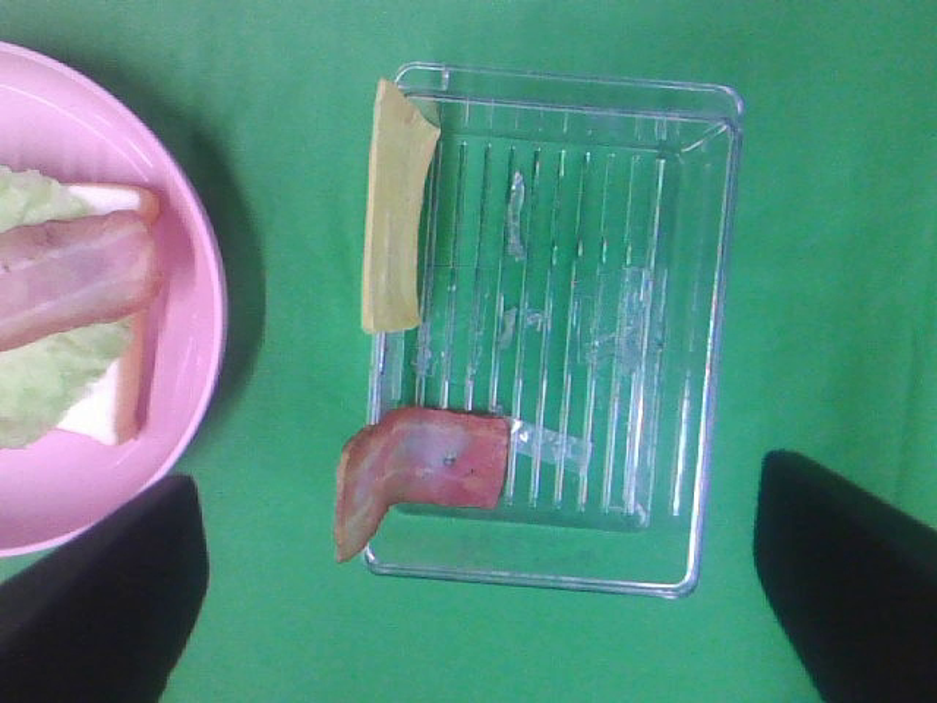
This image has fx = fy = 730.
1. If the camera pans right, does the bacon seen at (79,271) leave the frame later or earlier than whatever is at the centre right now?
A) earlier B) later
A
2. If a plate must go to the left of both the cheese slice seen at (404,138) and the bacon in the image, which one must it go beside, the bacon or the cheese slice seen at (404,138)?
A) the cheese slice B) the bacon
B
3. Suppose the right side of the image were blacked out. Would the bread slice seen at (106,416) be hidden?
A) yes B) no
B
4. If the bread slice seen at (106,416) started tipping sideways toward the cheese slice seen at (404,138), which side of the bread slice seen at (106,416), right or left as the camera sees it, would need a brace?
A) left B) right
B
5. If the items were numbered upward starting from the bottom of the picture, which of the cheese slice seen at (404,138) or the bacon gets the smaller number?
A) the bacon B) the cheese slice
A
